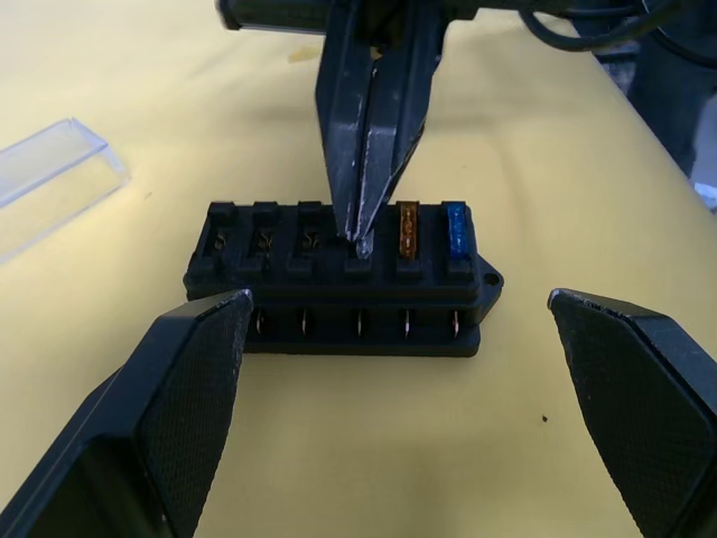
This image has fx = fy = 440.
Q: What's the distance to pixel (474, 397) from the camera position (mm)? Leave out the unit.
A: 132
Q: What's the depth of the brown fuse at (408, 228) in this frame (mm)? Leave out the unit.
A: 134
Q: how far the brown fuse at (408, 228) from the blue fuse at (456, 228)
I need it in mm. Leave out the unit.
A: 14
Q: In this image, is the blue fuse at (456, 228) over 61 millimetres away from the camera? (Y/N)
A: Y
Q: In this picture, how far from the camera is pixel (131, 193) (mm)? Leave out the unit.
A: 201
